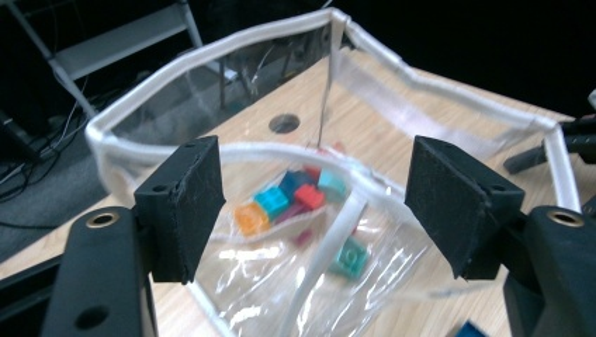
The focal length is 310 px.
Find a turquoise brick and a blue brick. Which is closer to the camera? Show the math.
Turquoise brick: pixel (349, 264), depth ≈ 31.1 cm
Blue brick: pixel (271, 200), depth ≈ 36.0 cm
Depths: 31.1 < 36.0
Closer to the camera: turquoise brick
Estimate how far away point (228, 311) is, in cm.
29.7
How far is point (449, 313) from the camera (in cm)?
27.3
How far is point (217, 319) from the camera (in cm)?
28.9
